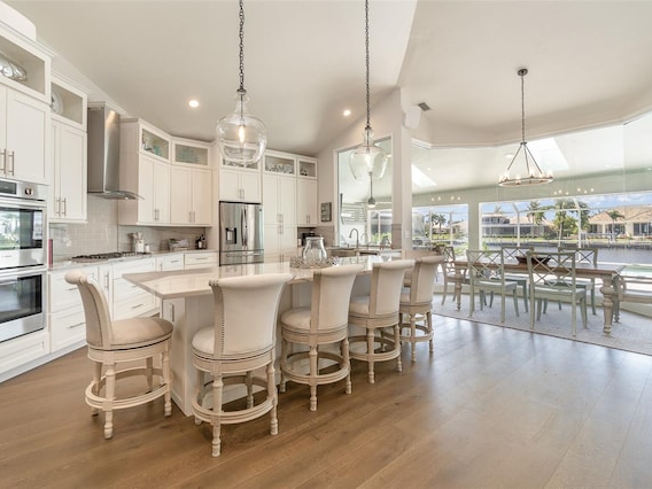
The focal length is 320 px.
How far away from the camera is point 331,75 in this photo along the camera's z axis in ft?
14.5

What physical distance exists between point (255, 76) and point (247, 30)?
2.37 ft

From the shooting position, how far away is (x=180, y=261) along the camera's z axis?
4723 mm

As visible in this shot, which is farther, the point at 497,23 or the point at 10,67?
the point at 497,23

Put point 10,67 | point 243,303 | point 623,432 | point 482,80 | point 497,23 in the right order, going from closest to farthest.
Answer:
point 243,303, point 623,432, point 10,67, point 497,23, point 482,80

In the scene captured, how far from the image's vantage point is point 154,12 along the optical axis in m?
3.09

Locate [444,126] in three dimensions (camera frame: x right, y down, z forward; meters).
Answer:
(2.03, -2.03, 5.61)

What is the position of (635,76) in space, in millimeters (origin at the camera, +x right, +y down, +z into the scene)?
(3741, -2043, 4073)

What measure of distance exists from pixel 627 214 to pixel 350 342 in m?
4.72

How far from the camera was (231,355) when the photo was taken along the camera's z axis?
65.1 inches

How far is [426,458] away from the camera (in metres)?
1.64

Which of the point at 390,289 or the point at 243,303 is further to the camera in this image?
the point at 390,289

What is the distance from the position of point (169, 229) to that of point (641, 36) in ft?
21.2

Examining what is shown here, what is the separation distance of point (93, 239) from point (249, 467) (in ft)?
12.3

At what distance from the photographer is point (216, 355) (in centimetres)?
163

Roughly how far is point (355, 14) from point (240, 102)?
218cm

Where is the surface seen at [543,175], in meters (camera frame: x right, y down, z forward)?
(3.00, -0.96, 4.58)

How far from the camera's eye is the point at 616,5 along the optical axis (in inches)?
130

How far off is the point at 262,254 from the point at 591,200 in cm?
535

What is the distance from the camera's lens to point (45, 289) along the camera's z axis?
265 centimetres

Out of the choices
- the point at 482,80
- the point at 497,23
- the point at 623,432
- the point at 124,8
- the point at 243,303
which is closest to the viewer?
the point at 243,303

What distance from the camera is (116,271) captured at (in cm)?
350

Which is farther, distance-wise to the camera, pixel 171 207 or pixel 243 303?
pixel 171 207
